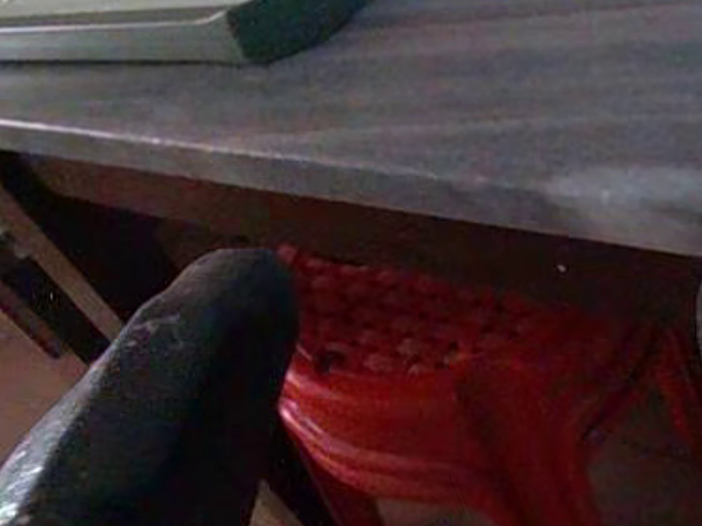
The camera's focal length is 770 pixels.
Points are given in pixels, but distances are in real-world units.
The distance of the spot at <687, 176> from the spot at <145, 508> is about 136 millimeters.
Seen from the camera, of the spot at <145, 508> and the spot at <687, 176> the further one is the spot at <687, 176>.
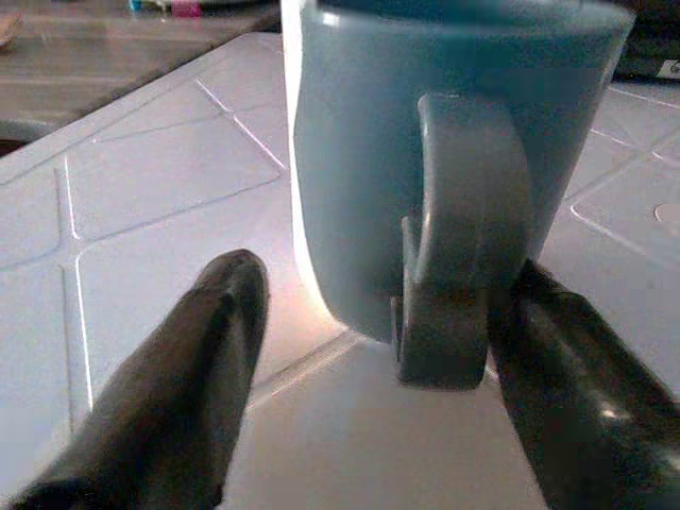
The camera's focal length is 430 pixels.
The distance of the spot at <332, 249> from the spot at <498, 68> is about 50 millimeters.
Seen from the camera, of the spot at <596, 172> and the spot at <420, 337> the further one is the spot at <596, 172>.
